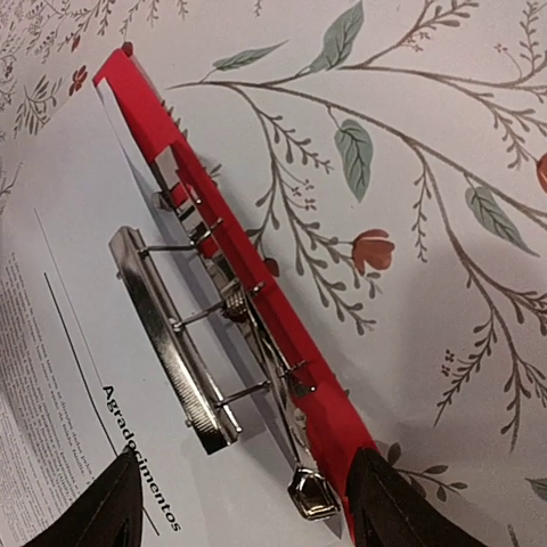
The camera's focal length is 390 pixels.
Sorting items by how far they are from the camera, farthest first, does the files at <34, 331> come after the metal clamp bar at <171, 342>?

no

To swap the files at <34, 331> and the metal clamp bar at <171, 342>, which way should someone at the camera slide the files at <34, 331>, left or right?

right

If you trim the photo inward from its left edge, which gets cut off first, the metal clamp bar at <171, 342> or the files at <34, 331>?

the files

